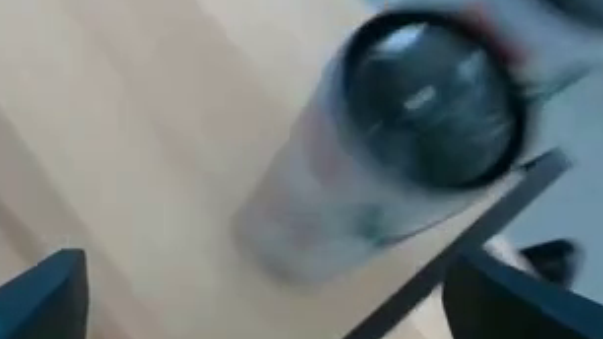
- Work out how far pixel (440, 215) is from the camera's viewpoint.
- Approx. 0.214 m.
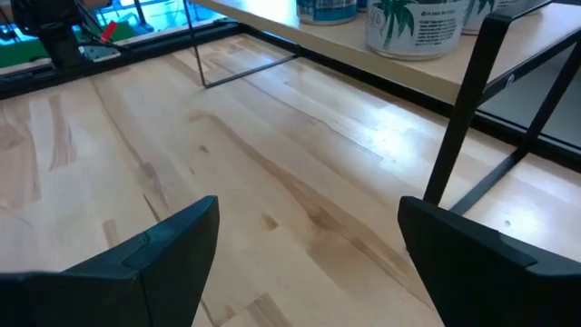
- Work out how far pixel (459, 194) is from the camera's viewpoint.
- Approx. 0.289 m.
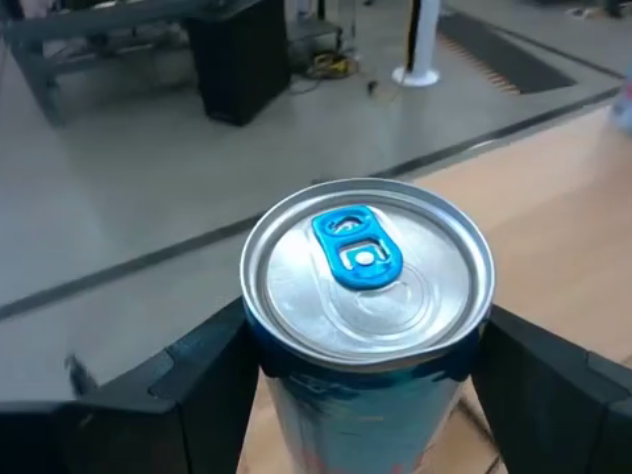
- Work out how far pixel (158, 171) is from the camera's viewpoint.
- Approx. 2.047 m.
